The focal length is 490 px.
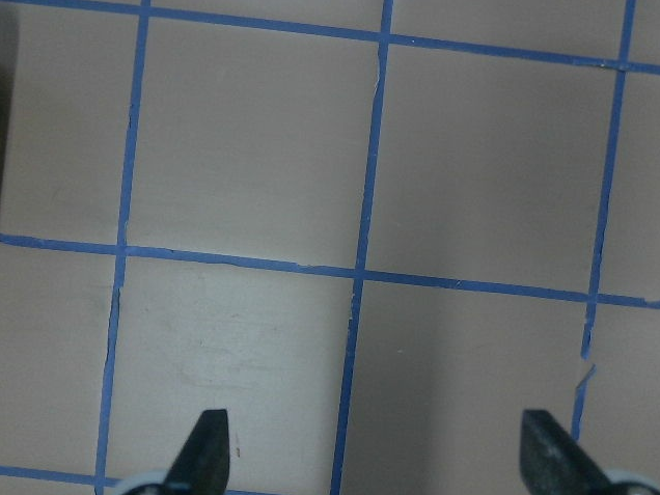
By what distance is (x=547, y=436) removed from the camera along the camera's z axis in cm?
11.8

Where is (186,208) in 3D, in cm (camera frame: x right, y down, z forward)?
(-14.1, -3.9, 48.0)

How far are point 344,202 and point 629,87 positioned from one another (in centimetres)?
29.9

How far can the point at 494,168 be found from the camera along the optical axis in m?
0.47

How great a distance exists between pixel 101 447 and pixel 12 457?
98mm

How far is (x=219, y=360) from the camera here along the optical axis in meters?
0.49

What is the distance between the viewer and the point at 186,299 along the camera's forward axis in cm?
48.7

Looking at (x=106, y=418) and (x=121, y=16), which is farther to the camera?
(x=106, y=418)

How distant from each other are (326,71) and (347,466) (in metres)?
0.40

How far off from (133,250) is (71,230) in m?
0.06

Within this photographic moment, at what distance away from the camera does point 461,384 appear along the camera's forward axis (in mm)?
497

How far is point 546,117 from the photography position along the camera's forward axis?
18.41 inches

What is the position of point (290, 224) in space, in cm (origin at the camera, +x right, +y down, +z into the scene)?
(-3.9, -2.3, 48.1)

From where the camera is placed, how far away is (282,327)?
48.9 centimetres

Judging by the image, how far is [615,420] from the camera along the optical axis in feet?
1.65

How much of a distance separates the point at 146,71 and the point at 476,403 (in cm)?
46.5

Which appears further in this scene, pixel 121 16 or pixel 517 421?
pixel 517 421

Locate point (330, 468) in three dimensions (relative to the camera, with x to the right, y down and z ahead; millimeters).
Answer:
(1, 228, 502)

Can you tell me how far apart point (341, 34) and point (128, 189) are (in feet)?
0.84

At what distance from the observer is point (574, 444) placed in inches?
4.46
